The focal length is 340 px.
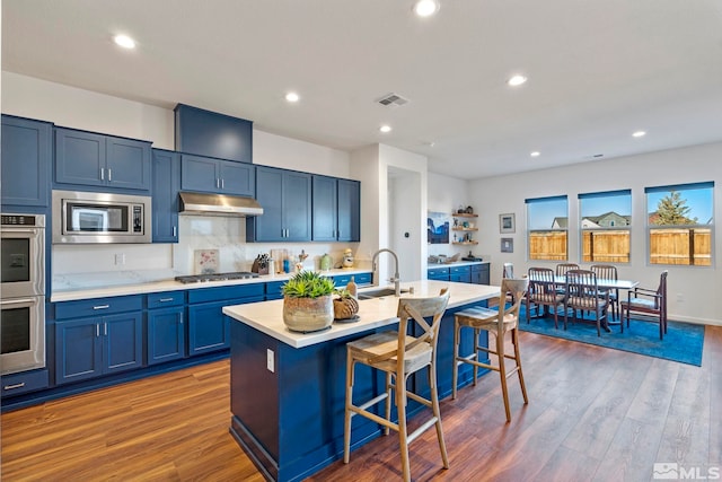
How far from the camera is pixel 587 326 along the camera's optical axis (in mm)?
5121

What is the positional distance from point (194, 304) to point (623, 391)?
4.13 metres

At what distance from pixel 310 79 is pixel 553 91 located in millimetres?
2355

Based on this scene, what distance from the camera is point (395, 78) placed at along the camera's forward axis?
3109 mm

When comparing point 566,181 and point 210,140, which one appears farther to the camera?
point 566,181

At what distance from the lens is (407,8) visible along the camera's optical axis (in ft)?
7.16

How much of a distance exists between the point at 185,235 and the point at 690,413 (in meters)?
5.00

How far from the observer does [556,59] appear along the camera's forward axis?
9.07 ft

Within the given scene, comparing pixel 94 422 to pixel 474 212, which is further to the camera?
pixel 474 212

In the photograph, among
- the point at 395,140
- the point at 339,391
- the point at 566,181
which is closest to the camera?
the point at 339,391

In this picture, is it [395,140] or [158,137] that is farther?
[395,140]

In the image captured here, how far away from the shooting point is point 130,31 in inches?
95.2

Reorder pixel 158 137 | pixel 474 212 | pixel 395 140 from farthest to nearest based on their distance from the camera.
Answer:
pixel 474 212 → pixel 395 140 → pixel 158 137

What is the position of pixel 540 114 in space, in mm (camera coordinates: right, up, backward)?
(2080, 1461, -3965)

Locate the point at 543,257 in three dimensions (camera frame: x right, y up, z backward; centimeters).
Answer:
(376, -35, -708)

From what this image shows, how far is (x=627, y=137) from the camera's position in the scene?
483 cm

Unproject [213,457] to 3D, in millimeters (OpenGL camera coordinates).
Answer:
(-928, -1365, -2162)

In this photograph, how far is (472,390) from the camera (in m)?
3.08

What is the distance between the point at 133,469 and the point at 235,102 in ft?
10.6

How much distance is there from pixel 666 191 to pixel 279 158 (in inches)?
245

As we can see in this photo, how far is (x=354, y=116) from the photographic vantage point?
4.05m

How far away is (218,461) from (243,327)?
2.66 feet

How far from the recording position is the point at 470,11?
2.20m
